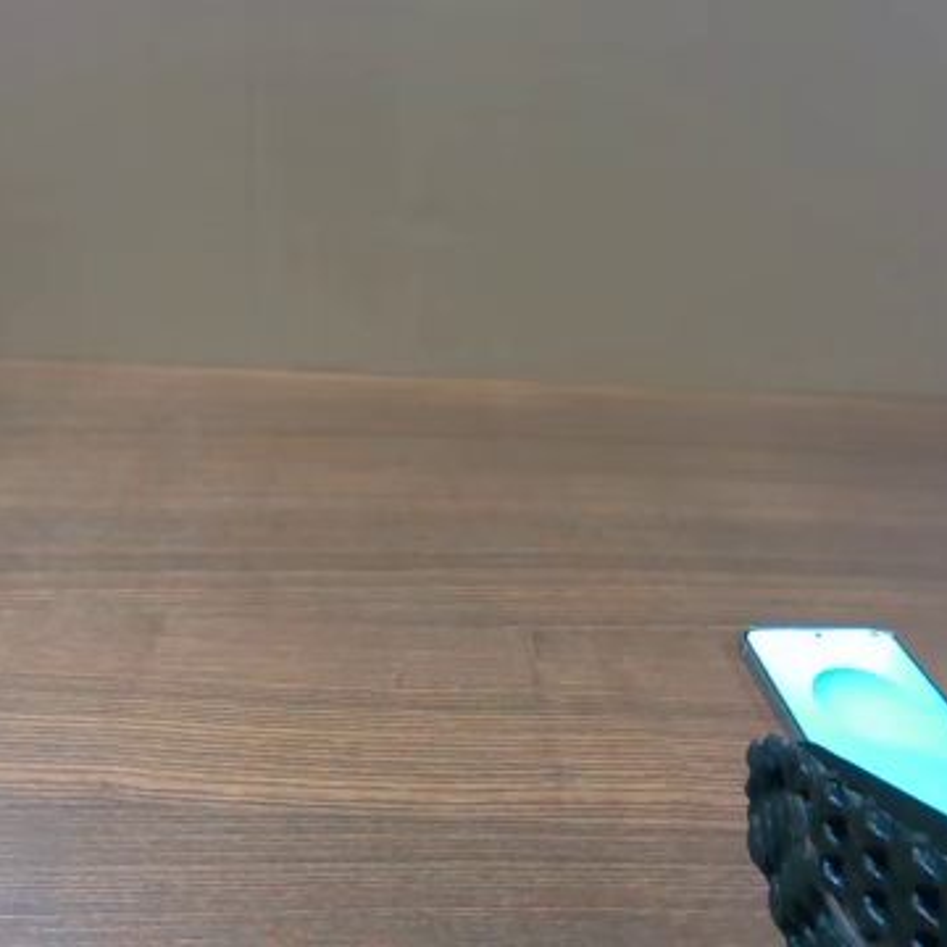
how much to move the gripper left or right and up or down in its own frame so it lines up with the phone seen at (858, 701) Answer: Right by 19.7 cm and down by 16.0 cm
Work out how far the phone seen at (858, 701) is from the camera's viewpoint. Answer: About 34.2 cm
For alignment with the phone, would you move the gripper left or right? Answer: Right
